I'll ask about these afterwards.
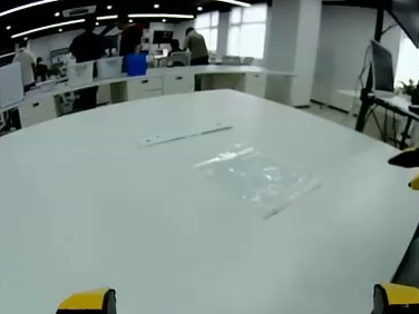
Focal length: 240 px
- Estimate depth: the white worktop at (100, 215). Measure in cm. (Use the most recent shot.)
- Depth: 35.0 cm.
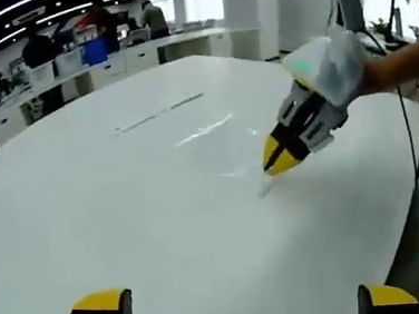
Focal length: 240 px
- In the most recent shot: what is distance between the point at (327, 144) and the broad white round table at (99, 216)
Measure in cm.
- I'd say 33.0 cm.
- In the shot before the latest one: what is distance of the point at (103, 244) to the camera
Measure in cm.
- Depth: 29.3 cm.
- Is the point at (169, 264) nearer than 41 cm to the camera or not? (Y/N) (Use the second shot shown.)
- Y.
